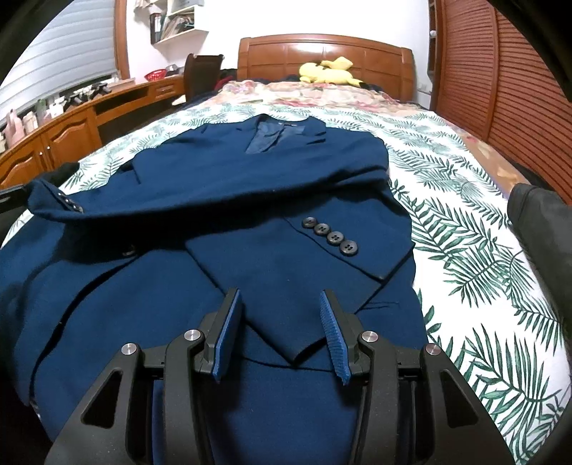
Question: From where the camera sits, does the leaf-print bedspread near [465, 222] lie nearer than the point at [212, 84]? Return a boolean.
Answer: True

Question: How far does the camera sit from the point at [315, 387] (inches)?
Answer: 3.4 inches

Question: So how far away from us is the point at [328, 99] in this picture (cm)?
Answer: 106.1 centimeters

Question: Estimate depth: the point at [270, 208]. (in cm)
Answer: 20.2 centimeters

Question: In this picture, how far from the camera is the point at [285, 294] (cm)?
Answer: 12.7 centimeters

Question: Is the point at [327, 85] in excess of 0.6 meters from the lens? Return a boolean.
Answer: True

